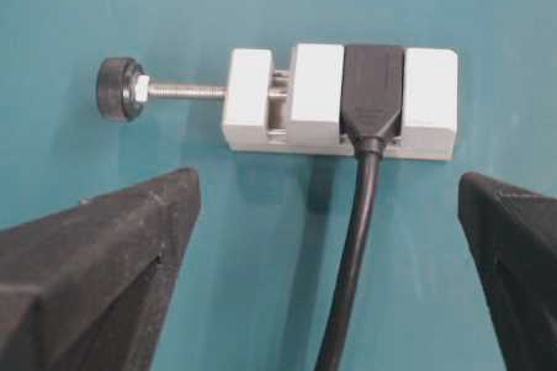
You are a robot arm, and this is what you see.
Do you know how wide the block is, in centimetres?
1.5
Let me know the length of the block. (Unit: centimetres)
3.0
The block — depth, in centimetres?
20.9
